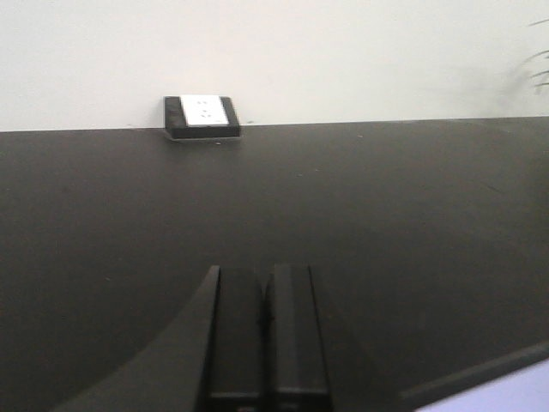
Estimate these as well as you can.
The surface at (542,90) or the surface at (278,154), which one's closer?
the surface at (278,154)
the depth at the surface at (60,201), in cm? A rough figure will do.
55 cm
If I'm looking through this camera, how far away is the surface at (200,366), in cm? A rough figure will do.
8 cm
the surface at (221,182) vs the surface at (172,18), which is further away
the surface at (172,18)
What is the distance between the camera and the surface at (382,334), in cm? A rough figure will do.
37 cm
